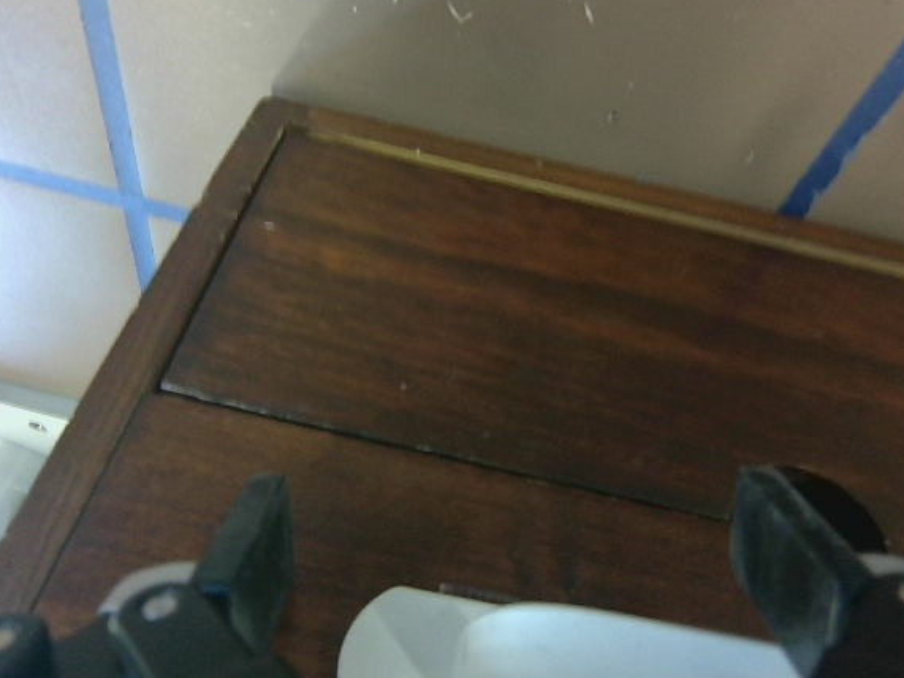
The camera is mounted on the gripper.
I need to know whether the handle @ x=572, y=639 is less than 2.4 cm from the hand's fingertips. Nope
